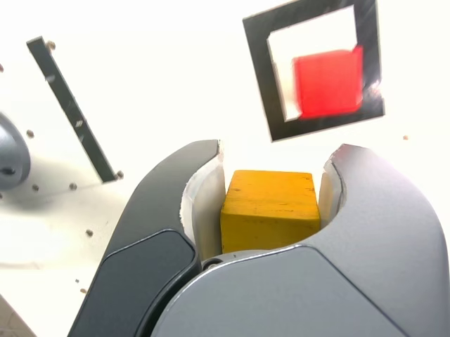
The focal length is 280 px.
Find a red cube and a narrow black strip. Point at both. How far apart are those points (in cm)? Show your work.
Red cube: pixel (327, 77), depth ≈ 18.6 cm
Narrow black strip: pixel (39, 52), depth ≈ 25.0 cm
Gap across the image ≈ 24.4 cm
Depth gap = 25.0 - 18.6 = 6.4 cm
Distance = sqrt(gap across the image^2 + depth gap^2) = sqrt(24.4^2 + 6.4^2) = 25.2 cm
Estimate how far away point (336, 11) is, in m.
0.201
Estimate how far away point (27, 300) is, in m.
0.435
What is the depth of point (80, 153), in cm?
29.2
